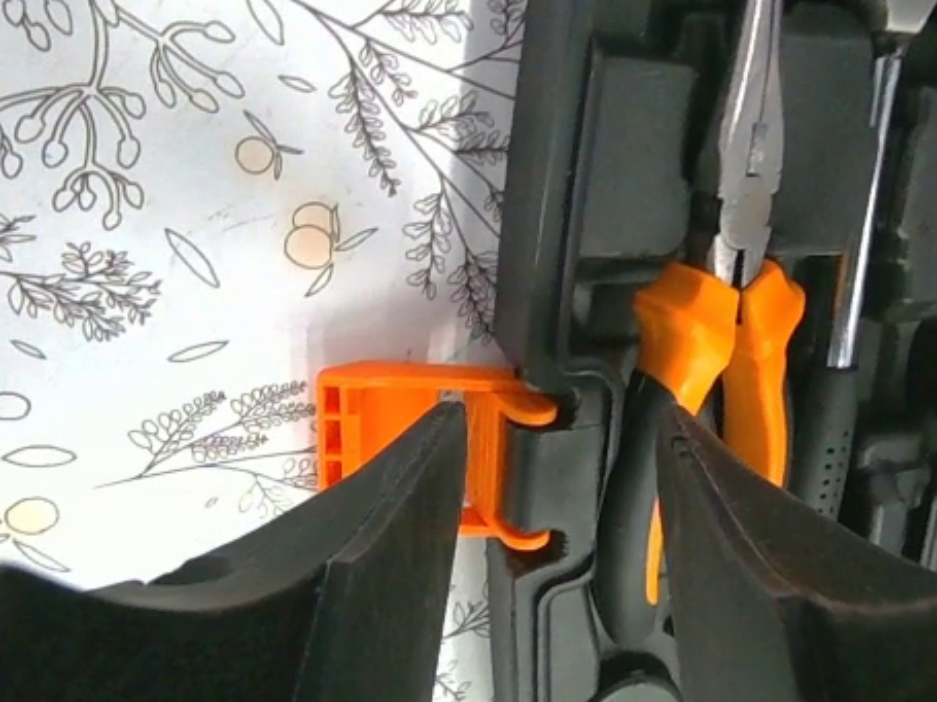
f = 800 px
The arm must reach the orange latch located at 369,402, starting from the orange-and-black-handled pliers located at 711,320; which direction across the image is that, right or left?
left

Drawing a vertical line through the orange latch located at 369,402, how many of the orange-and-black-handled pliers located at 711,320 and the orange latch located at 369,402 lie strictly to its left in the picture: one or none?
none

